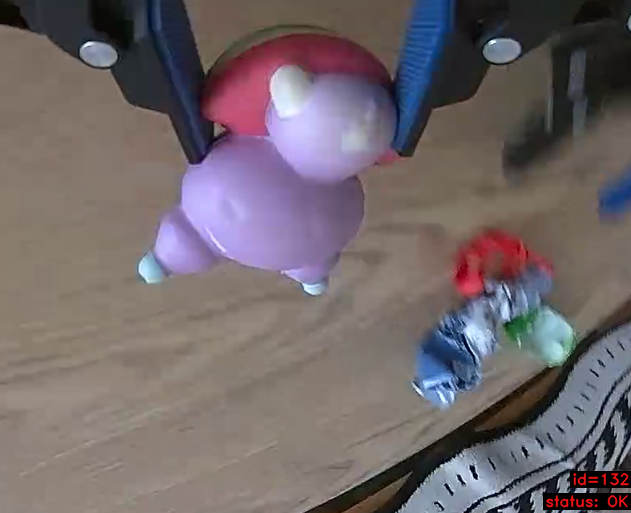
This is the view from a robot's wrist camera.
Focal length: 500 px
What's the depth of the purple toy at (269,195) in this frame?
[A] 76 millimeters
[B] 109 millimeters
[B] 109 millimeters
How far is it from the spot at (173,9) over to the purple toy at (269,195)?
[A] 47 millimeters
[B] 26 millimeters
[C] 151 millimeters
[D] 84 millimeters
[A] 47 millimeters
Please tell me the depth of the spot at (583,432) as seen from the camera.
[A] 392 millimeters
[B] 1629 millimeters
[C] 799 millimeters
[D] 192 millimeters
[C] 799 millimeters
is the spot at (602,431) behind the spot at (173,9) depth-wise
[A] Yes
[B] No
[A] Yes
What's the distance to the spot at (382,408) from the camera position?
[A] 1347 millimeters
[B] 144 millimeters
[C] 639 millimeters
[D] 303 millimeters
[D] 303 millimeters
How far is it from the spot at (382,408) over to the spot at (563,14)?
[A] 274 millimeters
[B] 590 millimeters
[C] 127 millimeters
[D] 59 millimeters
[A] 274 millimeters
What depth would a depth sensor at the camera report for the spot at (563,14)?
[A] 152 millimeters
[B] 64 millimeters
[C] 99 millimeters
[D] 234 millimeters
[B] 64 millimeters
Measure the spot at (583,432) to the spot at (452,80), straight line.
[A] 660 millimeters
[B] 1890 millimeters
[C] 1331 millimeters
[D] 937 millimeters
[D] 937 millimeters
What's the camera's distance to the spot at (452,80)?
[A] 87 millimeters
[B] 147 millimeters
[A] 87 millimeters
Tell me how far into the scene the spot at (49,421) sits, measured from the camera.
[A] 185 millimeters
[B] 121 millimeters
[A] 185 millimeters
